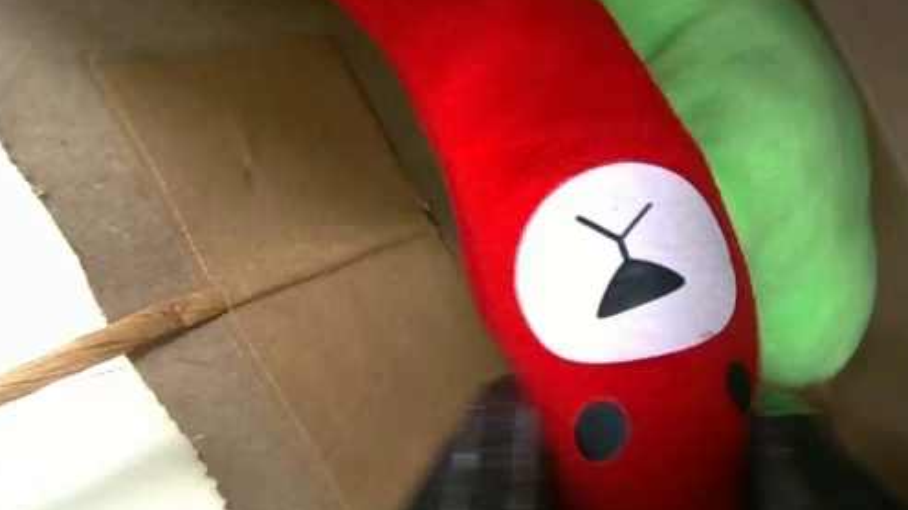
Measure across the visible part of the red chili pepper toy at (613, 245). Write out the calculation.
True size ~ 3.1 cm
Opposite edges: (475, 294), (721, 207)
Size in the image = sqrt((721 - 475)**2 + (294 - 207)**2) = 261 px
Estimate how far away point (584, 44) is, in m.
0.092
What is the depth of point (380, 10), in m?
0.102
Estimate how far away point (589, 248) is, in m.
0.080
